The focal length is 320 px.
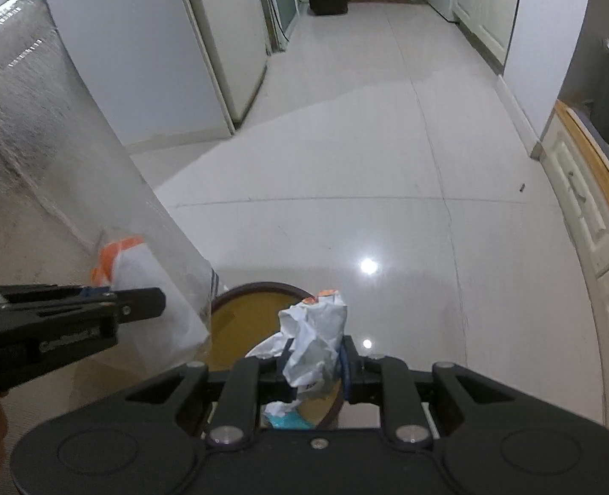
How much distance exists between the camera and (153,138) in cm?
108.2

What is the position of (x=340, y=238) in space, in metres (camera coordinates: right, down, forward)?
(0.091, -0.022, 0.792)

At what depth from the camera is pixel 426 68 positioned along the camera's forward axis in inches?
47.12

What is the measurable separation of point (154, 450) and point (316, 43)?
1.815 meters

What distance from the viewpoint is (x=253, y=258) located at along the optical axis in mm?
799

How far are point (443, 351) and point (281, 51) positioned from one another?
5.120 ft

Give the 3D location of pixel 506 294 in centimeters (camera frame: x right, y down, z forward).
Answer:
(48.5, 10.9, 64.4)

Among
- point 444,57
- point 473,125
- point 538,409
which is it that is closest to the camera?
point 538,409

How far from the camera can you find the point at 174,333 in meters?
0.209

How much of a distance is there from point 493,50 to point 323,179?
3.596ft

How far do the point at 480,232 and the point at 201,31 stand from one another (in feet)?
3.231

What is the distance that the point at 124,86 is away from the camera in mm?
866

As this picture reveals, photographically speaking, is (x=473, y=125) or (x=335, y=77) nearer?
(x=473, y=125)

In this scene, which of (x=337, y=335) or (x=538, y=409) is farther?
(x=337, y=335)

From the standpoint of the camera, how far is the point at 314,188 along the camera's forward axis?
0.890 meters

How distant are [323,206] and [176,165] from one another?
0.578 m

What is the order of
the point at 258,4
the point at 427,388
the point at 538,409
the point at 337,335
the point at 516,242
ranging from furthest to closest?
the point at 258,4
the point at 516,242
the point at 337,335
the point at 427,388
the point at 538,409

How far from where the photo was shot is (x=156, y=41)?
2.410ft

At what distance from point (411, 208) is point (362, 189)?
0.147 m

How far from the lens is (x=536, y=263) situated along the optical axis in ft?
2.192

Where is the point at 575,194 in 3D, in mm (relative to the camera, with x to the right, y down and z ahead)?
(749, -163, 635)

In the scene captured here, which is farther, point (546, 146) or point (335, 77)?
point (335, 77)

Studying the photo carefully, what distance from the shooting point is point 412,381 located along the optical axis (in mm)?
77
